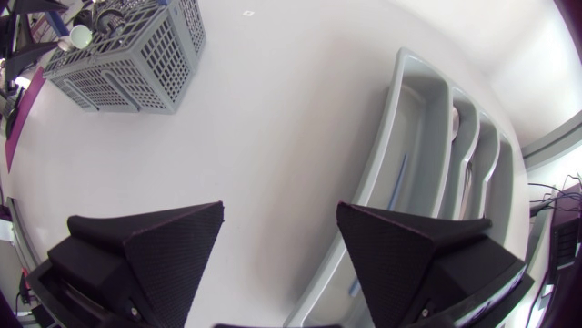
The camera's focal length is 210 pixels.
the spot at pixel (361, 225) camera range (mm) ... 83
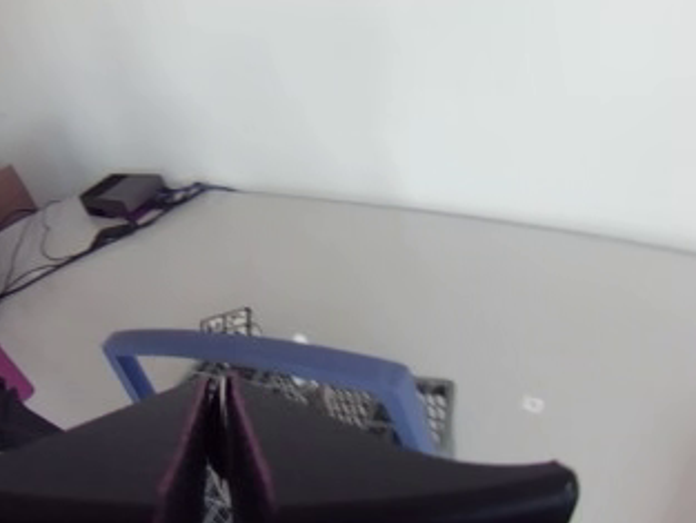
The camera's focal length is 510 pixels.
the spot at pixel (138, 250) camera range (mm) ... 900
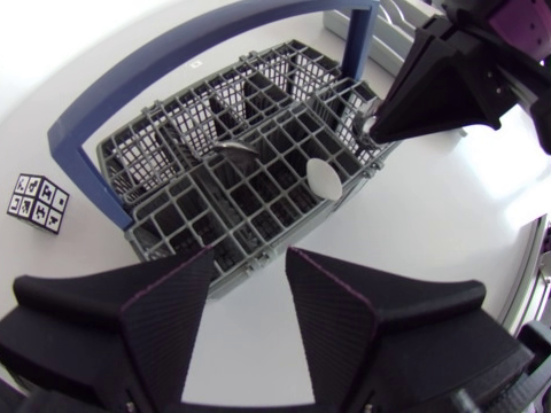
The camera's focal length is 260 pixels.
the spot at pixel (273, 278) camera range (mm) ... 262
